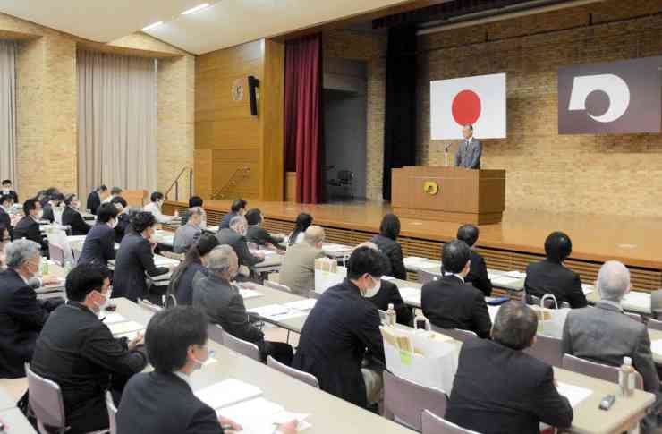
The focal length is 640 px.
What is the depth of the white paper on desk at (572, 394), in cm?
281.4
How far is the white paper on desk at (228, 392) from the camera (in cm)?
273.6
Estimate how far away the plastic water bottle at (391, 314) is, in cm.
378.5
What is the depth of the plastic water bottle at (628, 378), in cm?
276.8
